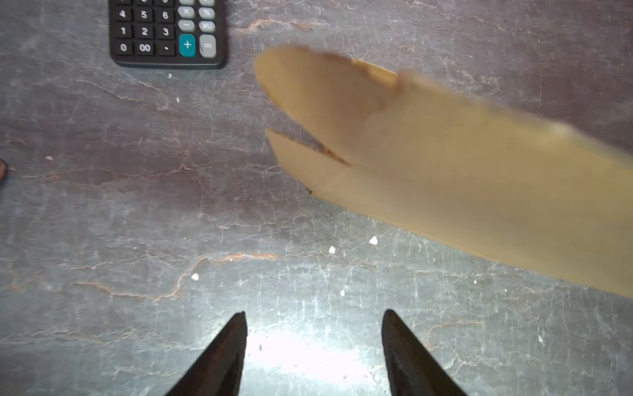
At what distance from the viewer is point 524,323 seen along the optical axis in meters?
0.255

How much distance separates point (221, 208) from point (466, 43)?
1.229 feet

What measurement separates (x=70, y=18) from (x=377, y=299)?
45.3 cm

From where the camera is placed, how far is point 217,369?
67 mm

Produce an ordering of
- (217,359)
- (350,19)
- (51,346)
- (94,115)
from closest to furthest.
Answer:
(217,359)
(51,346)
(94,115)
(350,19)

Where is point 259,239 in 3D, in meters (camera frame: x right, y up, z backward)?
(-0.058, -0.043, -0.240)

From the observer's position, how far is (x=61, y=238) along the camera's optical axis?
22.1 cm

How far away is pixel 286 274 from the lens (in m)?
0.237

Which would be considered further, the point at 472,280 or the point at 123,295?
the point at 472,280

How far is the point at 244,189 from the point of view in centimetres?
24.5

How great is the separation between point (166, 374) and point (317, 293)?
16.0 centimetres

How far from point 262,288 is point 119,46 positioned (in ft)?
0.933

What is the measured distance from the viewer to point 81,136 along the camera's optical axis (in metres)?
0.236

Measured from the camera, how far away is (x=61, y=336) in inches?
8.25

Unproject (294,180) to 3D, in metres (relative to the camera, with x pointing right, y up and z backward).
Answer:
(-0.022, 0.017, -0.252)

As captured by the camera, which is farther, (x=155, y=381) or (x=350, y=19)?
(x=350, y=19)

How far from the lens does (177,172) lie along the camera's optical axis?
24.1cm

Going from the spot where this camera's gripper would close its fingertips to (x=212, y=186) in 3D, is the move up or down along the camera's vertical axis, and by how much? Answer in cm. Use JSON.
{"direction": "up", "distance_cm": 6.1}

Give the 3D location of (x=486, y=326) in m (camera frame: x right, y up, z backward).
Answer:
(0.194, -0.137, -0.250)

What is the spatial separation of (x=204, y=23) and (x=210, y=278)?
0.846 ft

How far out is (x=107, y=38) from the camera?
253mm

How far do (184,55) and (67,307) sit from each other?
10.34 inches

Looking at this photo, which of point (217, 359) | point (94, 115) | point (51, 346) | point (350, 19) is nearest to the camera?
point (217, 359)

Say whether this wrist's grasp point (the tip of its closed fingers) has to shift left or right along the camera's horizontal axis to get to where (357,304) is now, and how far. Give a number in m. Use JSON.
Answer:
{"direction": "right", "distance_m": 0.048}

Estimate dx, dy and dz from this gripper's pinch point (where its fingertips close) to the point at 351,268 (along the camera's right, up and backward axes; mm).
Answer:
(42, -23, -151)

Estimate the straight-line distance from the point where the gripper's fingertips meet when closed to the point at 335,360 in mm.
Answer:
175
